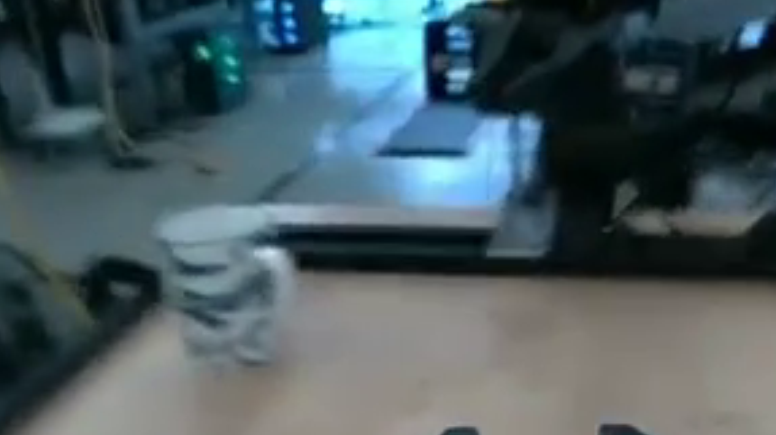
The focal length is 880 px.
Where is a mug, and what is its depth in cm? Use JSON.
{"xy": [231, 268], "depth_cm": 61.8}
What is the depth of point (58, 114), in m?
4.103
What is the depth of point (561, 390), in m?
0.615
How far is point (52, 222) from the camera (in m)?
3.307
